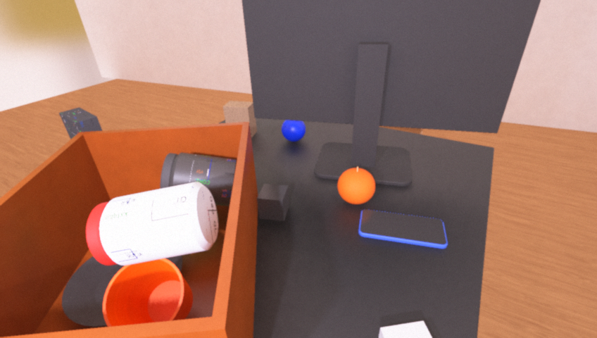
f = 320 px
[request] Depth of the jar located at (153, 225) from the viewer?
[reply] 31.9 cm
[request] Depth reading at the spot at (334, 153)?
[reply] 79.8 cm
[request] Tell me how far into the scene the phone located at (403, 228) sits, measured from the camera.
[reply] 55.9 cm
[request] Distance from camera: which is greater, the spot at (408, 188) or the box located at (240, 113)?
[reply] the box located at (240, 113)
